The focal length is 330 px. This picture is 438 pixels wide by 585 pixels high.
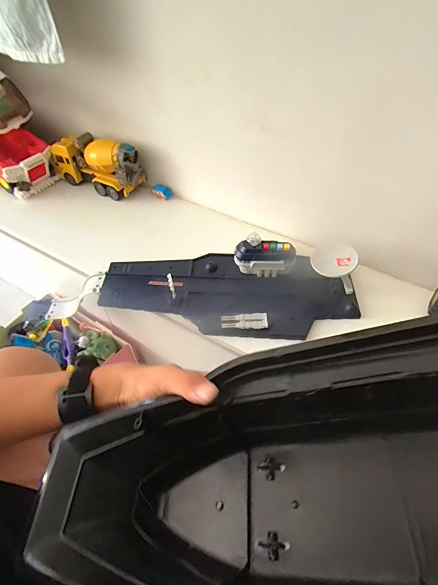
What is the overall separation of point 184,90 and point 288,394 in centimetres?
67.8

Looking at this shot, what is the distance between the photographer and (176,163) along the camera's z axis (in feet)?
3.013

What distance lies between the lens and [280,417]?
277 mm

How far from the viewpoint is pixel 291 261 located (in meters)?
0.705

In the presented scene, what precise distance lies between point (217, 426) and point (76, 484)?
5.31 inches

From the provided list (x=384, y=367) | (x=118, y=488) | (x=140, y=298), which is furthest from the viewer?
(x=140, y=298)

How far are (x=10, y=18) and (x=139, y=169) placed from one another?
34.7cm

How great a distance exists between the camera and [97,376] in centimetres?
33.4

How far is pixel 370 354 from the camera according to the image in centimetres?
23.3

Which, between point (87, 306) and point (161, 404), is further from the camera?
point (87, 306)

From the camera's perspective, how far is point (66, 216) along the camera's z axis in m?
1.104

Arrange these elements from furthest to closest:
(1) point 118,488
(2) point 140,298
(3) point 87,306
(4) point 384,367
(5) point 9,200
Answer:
1. (5) point 9,200
2. (3) point 87,306
3. (2) point 140,298
4. (1) point 118,488
5. (4) point 384,367

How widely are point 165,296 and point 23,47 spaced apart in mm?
535

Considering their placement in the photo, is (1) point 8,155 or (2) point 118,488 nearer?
(2) point 118,488

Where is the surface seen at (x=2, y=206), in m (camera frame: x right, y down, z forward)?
(-0.662, -0.263, 1.022)

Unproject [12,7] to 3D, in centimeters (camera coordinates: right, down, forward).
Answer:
(-34.5, -47.5, 55.8)

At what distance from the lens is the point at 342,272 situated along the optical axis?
2.047 ft

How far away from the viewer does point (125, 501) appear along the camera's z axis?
0.958ft

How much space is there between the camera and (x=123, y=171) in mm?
825

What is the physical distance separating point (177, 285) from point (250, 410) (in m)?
0.461

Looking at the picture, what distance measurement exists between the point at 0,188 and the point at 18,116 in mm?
256

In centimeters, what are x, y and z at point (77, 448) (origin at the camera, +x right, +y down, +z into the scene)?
(-13.1, 14.4, 30.9)

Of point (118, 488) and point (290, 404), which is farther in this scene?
point (118, 488)
